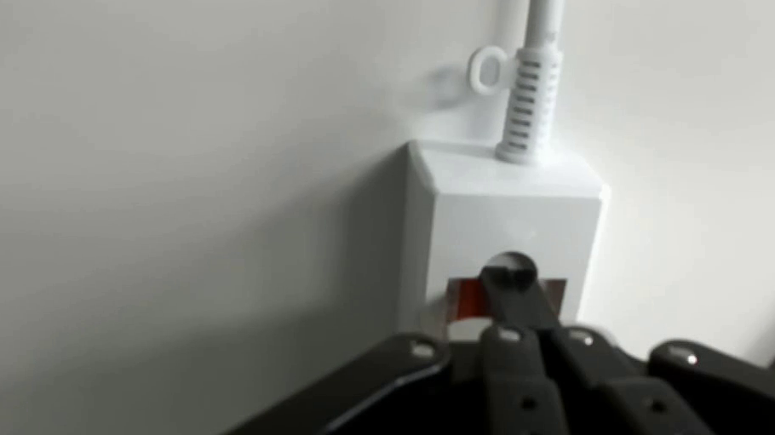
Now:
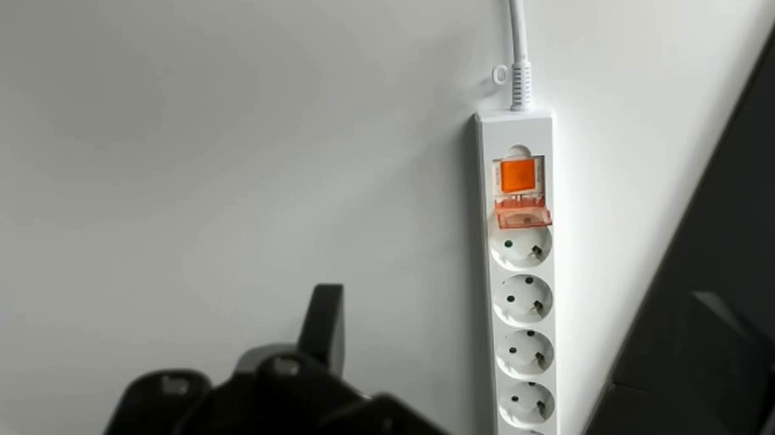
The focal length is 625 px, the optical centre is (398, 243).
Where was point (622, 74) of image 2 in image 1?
[731, 112]
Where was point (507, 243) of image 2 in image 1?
hidden
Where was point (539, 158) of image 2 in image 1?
[555, 284]
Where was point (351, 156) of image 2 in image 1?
[115, 199]
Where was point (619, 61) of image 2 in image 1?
[732, 84]
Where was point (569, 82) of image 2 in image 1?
[623, 112]
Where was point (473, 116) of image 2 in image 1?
[404, 154]
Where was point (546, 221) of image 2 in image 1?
hidden
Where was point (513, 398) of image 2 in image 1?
out of view
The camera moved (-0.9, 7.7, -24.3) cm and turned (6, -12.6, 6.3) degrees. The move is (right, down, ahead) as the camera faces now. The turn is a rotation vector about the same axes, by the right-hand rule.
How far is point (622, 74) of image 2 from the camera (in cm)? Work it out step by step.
Match in image 1: (731, 112)
Lens distortion: small
With the camera's turn undone = (731, 112) rotated by (-6, 12.6, -6.3) degrees = (908, 116)
Parallax in x = 908 - 622 = 286 px
Pixels from centre = 908 - 398 = 510 px
Depth = (focal length · move right - pixels from centre · move ahead) / parallax = (625 · (-0.9) - 510 · (-24.3)) / 286 = (-562.5 - (-12393)) / 286 = 11830.5 / 286 = 41.4 cm
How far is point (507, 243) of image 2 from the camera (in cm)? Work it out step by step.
Match in image 1: hidden, so can't triangulate
Estimated depth ≈ 43.8 cm
